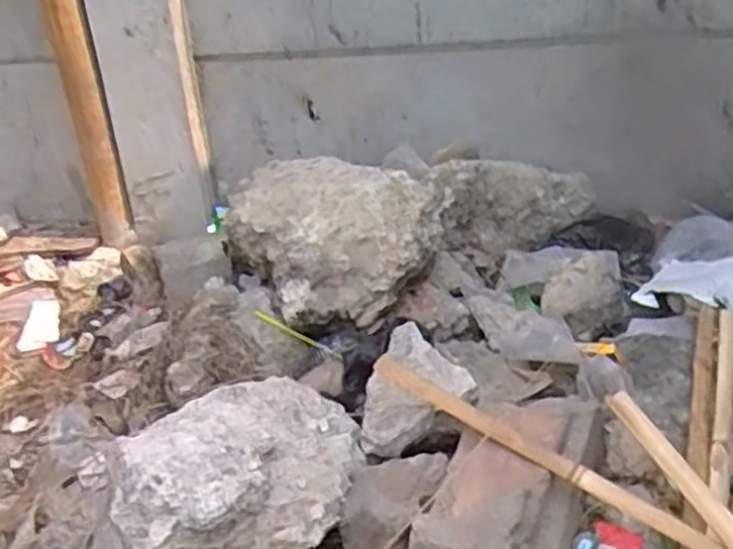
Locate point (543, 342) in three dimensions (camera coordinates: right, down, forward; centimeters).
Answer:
(27.2, 10.5, 119.4)

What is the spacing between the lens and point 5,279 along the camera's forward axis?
1.571 m

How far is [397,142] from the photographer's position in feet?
5.104

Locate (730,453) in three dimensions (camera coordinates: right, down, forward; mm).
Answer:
(469, 231, 1004)

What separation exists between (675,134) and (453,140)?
0.418m

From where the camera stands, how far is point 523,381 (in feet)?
3.885

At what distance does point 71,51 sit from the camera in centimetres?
142.3

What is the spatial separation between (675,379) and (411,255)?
431mm

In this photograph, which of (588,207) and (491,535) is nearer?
(491,535)

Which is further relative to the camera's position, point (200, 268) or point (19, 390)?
point (200, 268)

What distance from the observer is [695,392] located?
109.3 centimetres

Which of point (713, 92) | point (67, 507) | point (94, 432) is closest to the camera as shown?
point (67, 507)

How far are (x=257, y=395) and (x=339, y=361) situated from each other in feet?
0.614

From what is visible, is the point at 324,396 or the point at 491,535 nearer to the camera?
the point at 491,535

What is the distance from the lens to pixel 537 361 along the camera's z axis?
1.186 m

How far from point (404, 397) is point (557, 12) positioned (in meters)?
0.808

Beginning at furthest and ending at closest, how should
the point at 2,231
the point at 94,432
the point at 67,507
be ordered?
the point at 2,231 > the point at 94,432 > the point at 67,507

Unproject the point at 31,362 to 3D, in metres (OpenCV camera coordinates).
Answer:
(-0.589, 0.155, 1.370)

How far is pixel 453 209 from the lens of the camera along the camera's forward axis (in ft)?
5.019

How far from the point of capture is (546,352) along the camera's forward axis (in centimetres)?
118.6

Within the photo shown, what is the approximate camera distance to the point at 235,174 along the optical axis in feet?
5.352

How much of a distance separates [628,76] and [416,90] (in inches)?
15.50

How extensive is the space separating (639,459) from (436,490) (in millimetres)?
297
